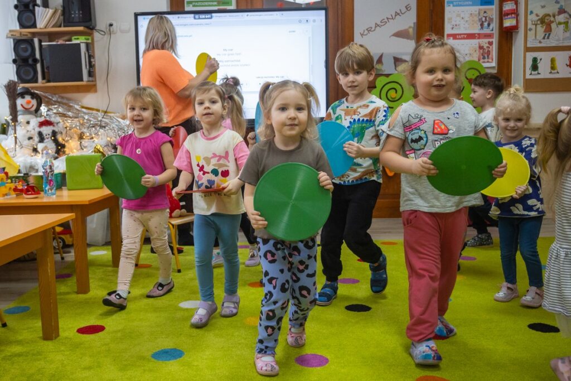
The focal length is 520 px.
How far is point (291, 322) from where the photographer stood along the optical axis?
6.09ft

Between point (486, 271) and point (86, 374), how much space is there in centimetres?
213

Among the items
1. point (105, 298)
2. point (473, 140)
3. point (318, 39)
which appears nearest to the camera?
point (473, 140)

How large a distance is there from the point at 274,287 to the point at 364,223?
72 centimetres

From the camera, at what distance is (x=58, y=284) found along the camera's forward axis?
2.78 m

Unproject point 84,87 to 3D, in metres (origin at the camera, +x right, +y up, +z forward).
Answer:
(-1.74, 0.89, 4.54)

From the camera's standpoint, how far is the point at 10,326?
2148 mm

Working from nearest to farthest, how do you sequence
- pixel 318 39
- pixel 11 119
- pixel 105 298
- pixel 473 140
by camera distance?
1. pixel 473 140
2. pixel 105 298
3. pixel 11 119
4. pixel 318 39

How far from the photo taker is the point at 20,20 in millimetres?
4254

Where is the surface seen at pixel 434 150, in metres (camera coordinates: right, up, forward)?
(0.45, 0.12, 1.60)

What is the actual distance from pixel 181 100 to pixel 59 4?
1876mm

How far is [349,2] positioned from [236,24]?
1009 mm

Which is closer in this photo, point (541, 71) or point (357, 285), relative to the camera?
point (357, 285)

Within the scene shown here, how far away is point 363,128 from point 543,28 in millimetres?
3090

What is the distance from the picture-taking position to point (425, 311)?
5.58 ft

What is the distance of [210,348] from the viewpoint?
6.12 feet

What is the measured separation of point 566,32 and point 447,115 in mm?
3458

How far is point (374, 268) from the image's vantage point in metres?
2.47

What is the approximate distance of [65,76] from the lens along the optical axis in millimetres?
4285

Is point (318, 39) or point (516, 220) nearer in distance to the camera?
point (516, 220)

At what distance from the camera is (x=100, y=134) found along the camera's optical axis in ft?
12.9

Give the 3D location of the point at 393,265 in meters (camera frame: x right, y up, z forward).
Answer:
(0.63, -0.44, 3.05)

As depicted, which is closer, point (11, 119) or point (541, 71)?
point (11, 119)
